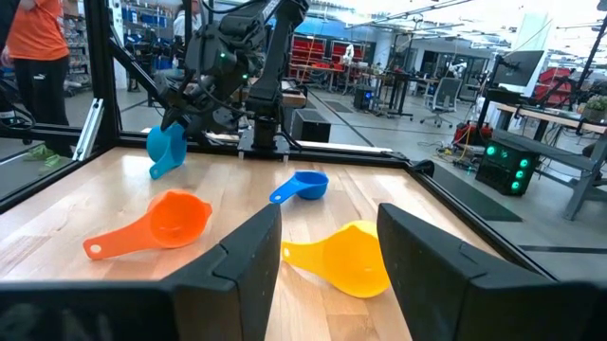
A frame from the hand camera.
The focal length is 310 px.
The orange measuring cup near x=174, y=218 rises 7 cm from the table.
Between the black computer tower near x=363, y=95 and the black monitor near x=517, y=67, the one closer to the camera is the black monitor.
